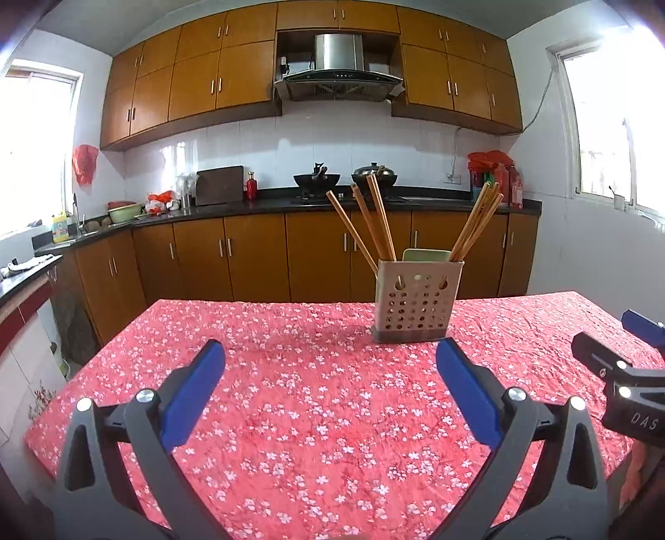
Can you tell me which is farther away, point <203, 299> or point <351, 148>?
=> Point <351, 148>.
Is point <195, 306> in front of point <202, 143>, as seen from the camera? Yes or no?
=> Yes.
Order point <351, 457> and point <533, 155> by distance to the camera: which is closest?
=> Point <351, 457>.
How far apart are point <203, 299> and point <195, 306> in real space, point to point? A rough figure will do.
=> 1.2 metres.
Tell me the distance between the camera and point <289, 354>. A rough figure will do.
=> 0.4 metres.
